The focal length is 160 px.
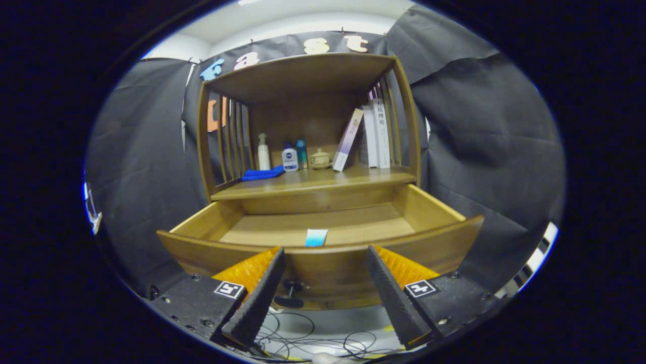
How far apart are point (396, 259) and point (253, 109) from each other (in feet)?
2.592

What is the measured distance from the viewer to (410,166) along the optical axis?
380 mm

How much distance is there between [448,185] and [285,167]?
0.894 m

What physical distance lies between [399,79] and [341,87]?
279 millimetres

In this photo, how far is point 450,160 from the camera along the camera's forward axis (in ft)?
2.381

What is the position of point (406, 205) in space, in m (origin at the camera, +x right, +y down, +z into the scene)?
(0.195, 0.060, 0.369)

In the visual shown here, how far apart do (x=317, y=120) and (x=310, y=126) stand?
0.141ft

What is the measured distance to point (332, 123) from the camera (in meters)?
0.648

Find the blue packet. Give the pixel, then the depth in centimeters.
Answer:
[316,237], 34.1 centimeters

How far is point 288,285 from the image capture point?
0.494 ft

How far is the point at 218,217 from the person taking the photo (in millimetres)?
349

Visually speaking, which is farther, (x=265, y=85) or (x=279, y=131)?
(x=279, y=131)

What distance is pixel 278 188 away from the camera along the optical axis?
388 mm

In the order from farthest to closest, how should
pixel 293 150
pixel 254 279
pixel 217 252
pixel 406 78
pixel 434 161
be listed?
pixel 434 161
pixel 293 150
pixel 406 78
pixel 217 252
pixel 254 279

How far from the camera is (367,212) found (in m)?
0.442

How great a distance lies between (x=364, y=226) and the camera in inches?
14.71

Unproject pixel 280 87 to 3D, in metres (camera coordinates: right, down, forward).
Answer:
(-0.172, -0.402, 0.471)
